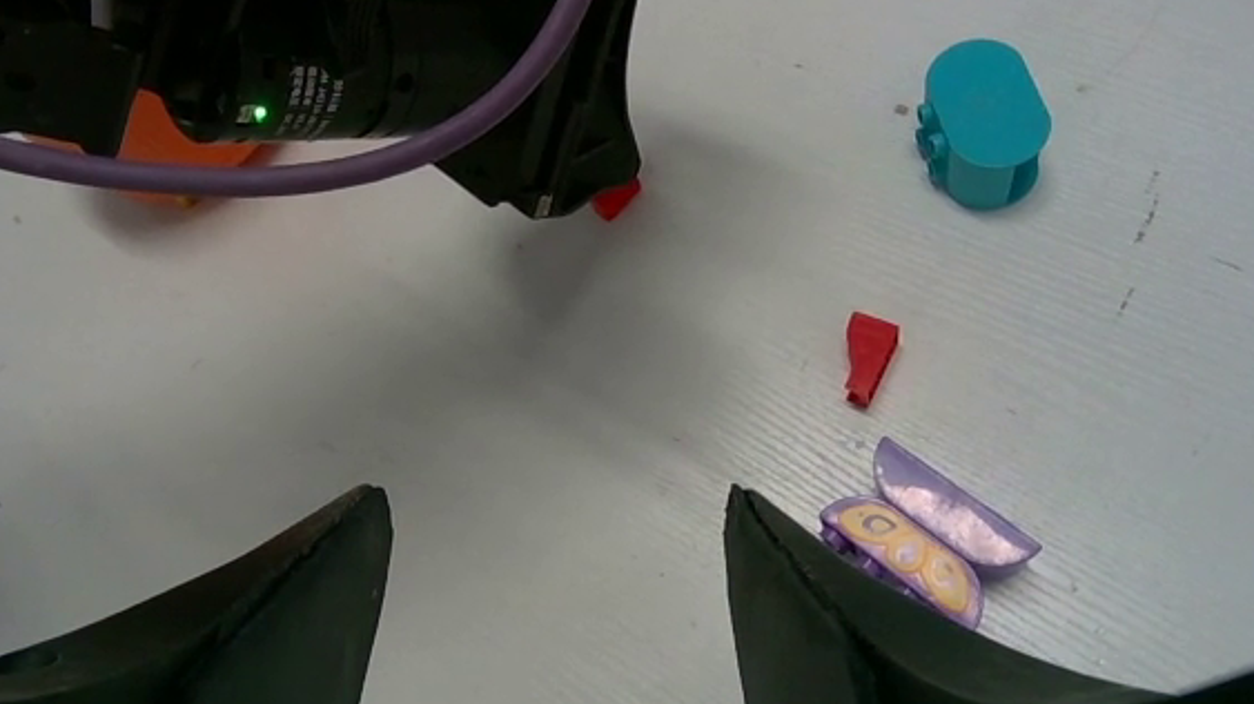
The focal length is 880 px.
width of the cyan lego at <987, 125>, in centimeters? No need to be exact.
About 5 cm.

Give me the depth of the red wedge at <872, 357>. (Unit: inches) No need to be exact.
About 14 in.

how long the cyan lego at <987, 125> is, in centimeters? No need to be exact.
About 7 cm.

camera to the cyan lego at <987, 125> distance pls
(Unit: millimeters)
About 342 mm.

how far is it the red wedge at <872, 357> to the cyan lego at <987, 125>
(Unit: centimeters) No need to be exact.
About 10 cm.

